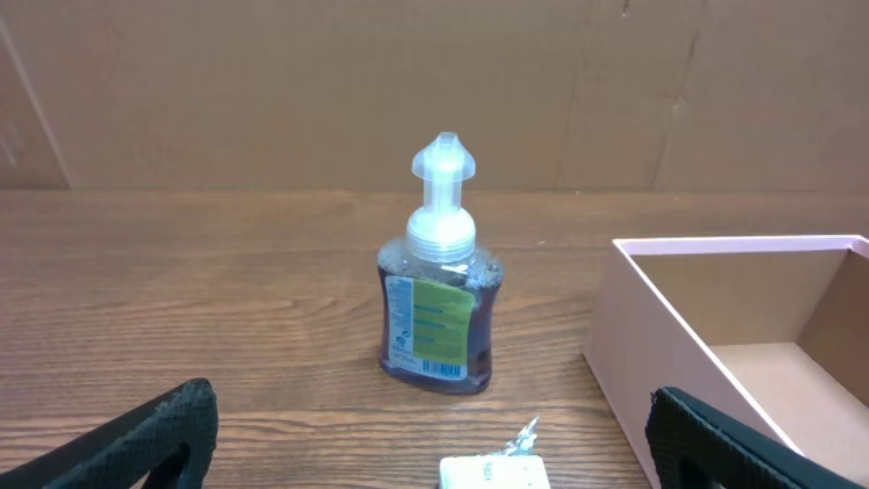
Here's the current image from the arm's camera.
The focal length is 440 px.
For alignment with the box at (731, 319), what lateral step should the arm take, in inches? From here, 9.1 inches to the right.
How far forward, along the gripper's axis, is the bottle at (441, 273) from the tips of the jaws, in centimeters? 15.7 centimeters from the fingertips.
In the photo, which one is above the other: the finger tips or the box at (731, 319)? The box at (731, 319) appears above the finger tips in the photo.
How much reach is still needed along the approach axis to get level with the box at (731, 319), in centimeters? It's 21.3 centimeters.
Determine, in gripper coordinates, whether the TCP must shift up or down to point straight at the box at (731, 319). Move down.
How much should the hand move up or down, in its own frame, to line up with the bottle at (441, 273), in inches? The gripper should go 2.2 inches down.
